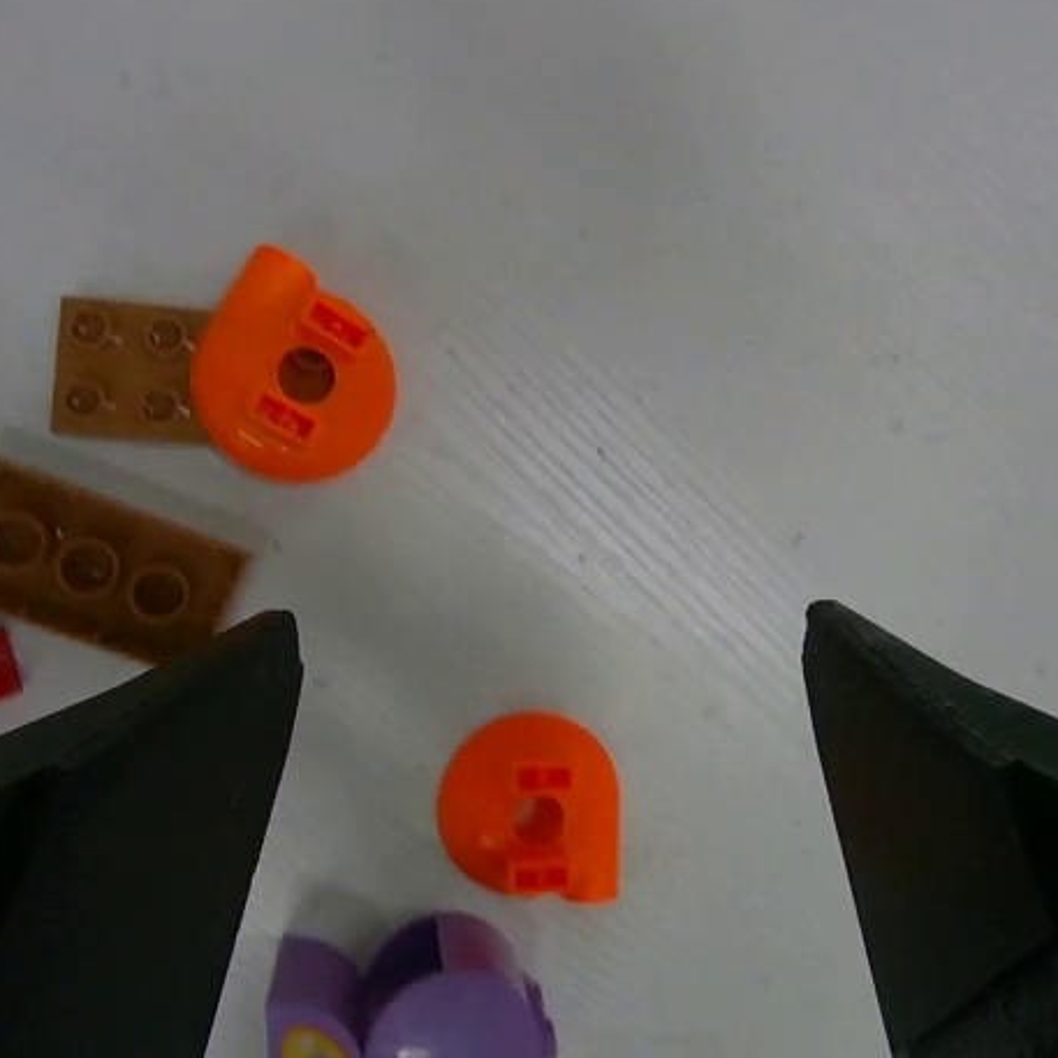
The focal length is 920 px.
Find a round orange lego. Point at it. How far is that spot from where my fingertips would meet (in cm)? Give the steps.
Where the fingertips would meet: at (551, 627), depth ≈ 14.9 cm
Round orange lego: at (292, 369), depth ≈ 20.9 cm
Ahead = object depth - fingertip depth = 20.9 - 14.9 = 6.0 cm
Right of the fingertips ≈ -6.1 cm
Down from the fingertips ≈ -5.1 cm
Distance = √(ahead² + right² + down²) = √(6.0² + (-6.1)² + (-5.1)²) = 10.0 cm
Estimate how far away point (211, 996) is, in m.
0.113
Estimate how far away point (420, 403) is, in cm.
22.9
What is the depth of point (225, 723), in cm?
11.7
